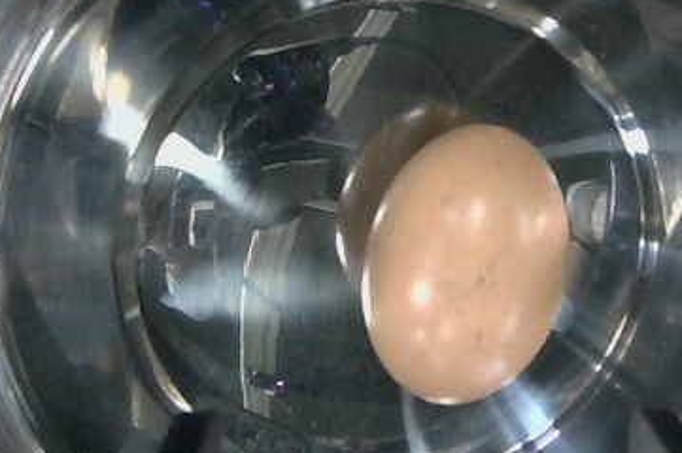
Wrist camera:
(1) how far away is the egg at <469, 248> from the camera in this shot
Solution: 18.5cm.
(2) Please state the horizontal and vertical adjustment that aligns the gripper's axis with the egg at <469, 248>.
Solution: 1.2cm to the right; 3.0cm up.
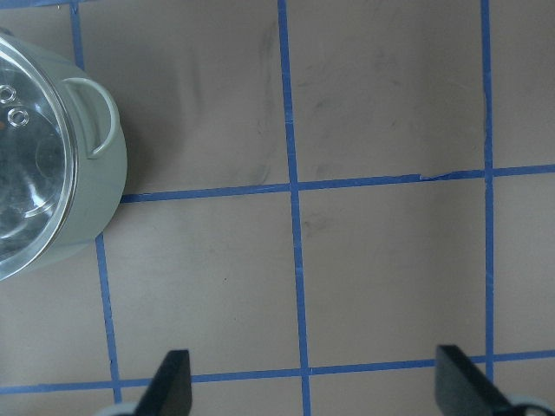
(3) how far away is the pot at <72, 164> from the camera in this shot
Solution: 35.8cm.
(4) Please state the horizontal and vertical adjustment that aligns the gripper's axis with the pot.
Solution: 19.8cm to the left; 7.9cm up.
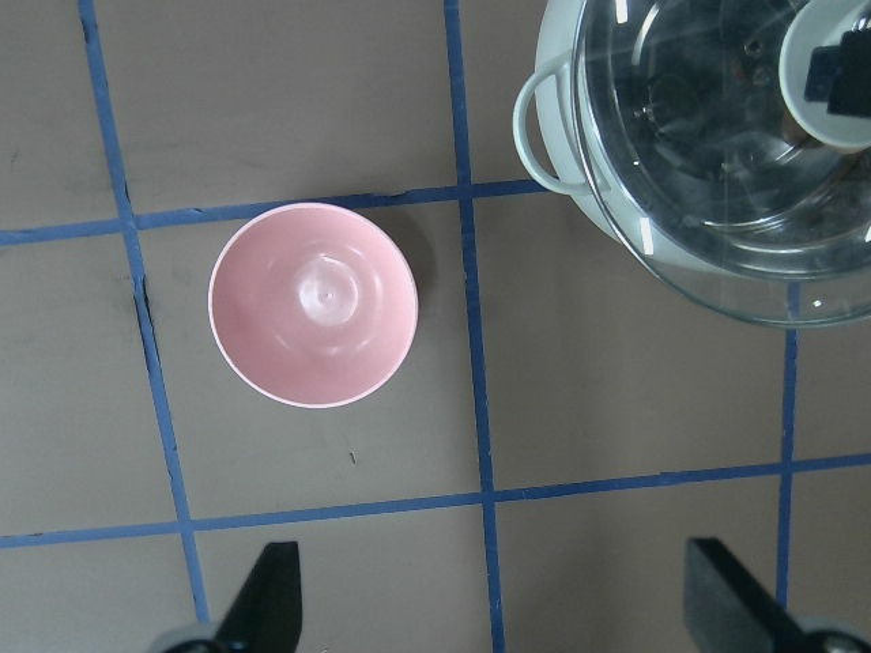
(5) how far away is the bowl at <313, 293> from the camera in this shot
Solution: 45.0cm.
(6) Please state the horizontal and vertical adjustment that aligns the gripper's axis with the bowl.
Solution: 10.2cm to the left; 5.2cm up.
